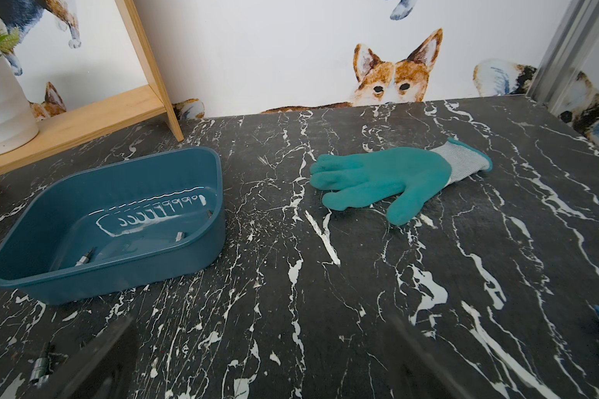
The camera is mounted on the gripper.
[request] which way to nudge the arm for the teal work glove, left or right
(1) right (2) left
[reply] (1)
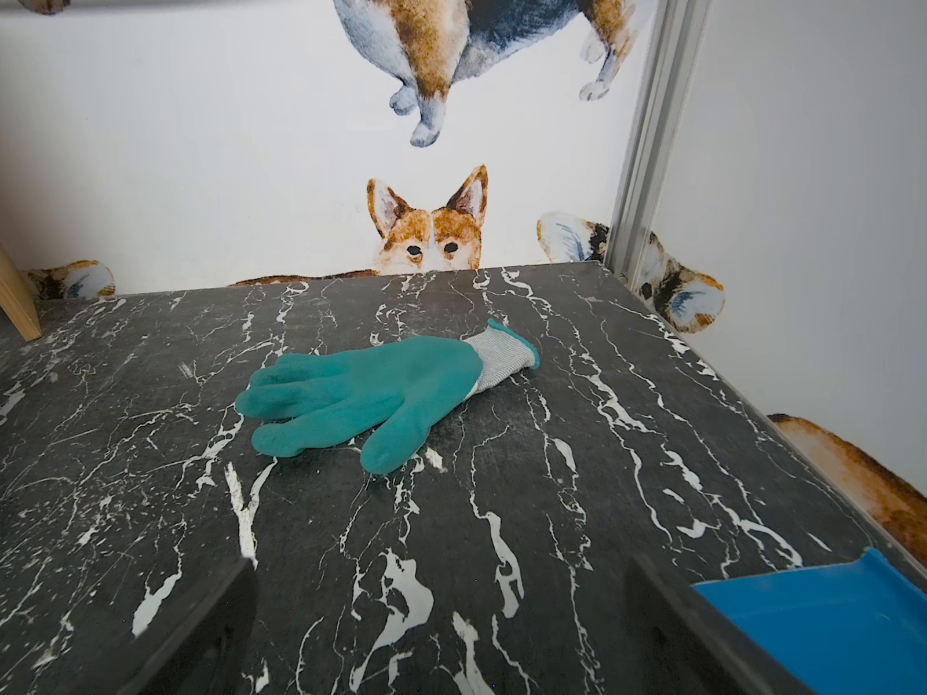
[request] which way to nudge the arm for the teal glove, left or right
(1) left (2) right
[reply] (1)
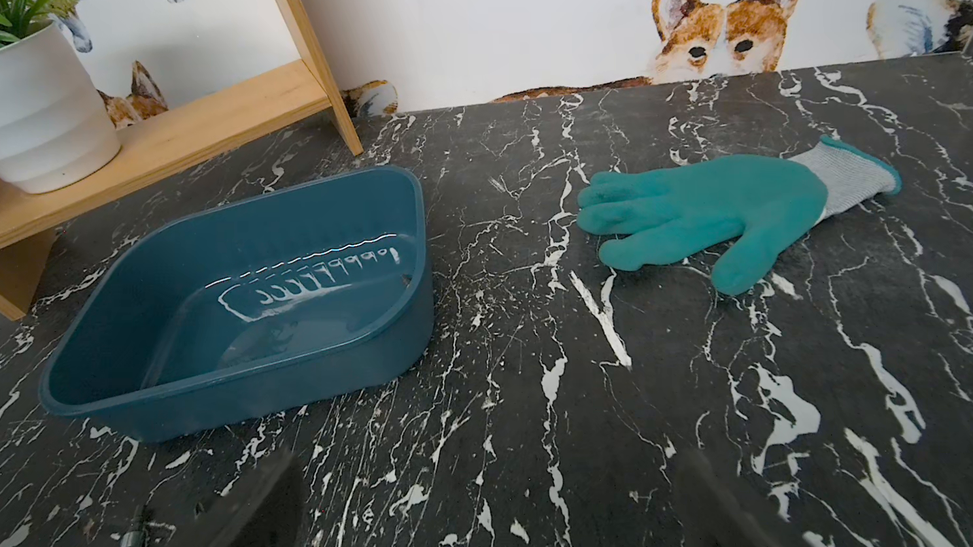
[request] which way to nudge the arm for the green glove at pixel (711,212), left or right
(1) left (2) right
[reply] (2)
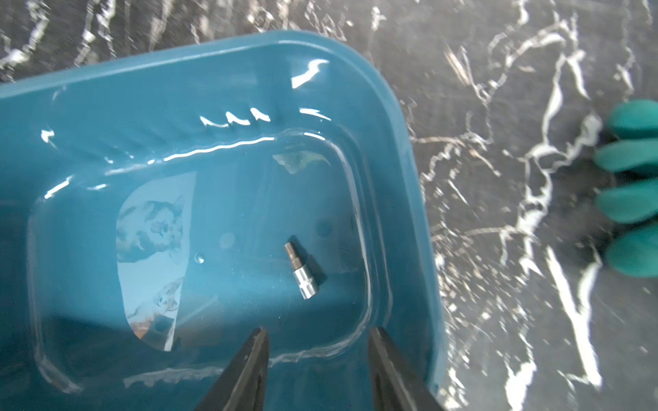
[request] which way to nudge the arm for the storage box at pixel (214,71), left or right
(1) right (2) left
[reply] (2)
